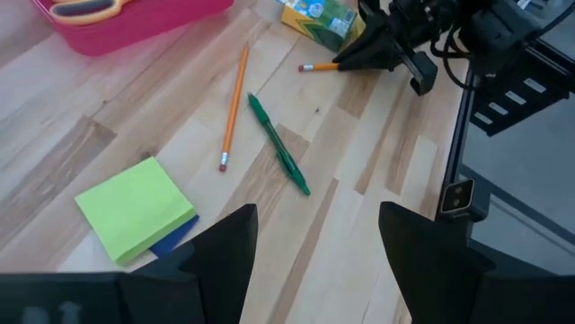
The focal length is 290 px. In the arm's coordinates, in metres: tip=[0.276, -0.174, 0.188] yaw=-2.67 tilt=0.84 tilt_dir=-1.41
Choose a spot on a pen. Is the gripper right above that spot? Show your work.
Pen: pixel (286, 160)
Going straight down, the gripper lands at: (234, 268)
Error right in the picture ≈ 0.048 m
Error up in the picture ≈ 0.119 m
Picture right, in the arm's axes = (cos(yaw), sin(yaw)) = (cos(-2.67), sin(-2.67)) = (-0.891, -0.454)
Picture up, in the arm's axes = (-sin(yaw), cos(yaw)) = (0.454, -0.891)
Move = error right · picture right + error up · picture up = 0.048 · (-0.891, -0.454) + 0.119 · (0.454, -0.891) = (0.011, -0.128) m
New position = tip + move = (0.276, -0.174) + (0.011, -0.128) = (0.287, -0.302) m
Distance to move = √(0.011² + (-0.128)²) = 0.128 m
Lined up (within 0.02 m)? 0.128 ≥ 0.02, so no
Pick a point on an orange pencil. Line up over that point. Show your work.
Orange pencil: pixel (244, 53)
Going straight down, the gripper lands at: (234, 268)
Error right in the picture ≈ -0.010 m, ignoring height (the point only appears right of the landing spot because of the viewpoint)
Error up in the picture ≈ 0.270 m
Picture right, in the arm's axes = (cos(yaw), sin(yaw)) = (cos(-2.67), sin(-2.67)) = (-0.891, -0.454)
Picture up, in the arm's axes = (-sin(yaw), cos(yaw)) = (0.454, -0.891)
Move = error right · picture right + error up · picture up = -0.010 · (-0.891, -0.454) + 0.270 · (0.454, -0.891) = (0.131, -0.236) m
New position = tip + move = (0.276, -0.174) + (0.131, -0.236) = (0.407, -0.410) m
Distance to move = √(0.131² + (-0.236)²) = 0.270 m
Lined up to begin with (within 0.02 m)? 0.270 ≥ 0.02, so no
